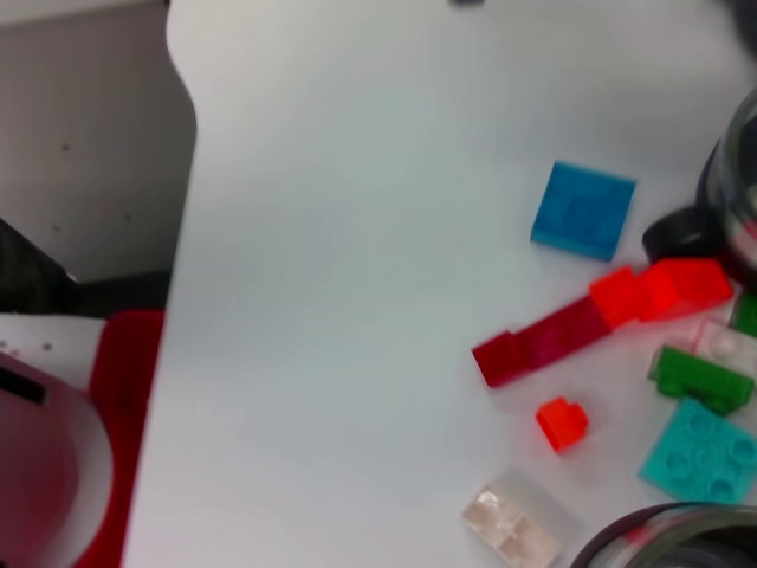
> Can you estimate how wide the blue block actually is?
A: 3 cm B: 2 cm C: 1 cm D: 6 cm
A
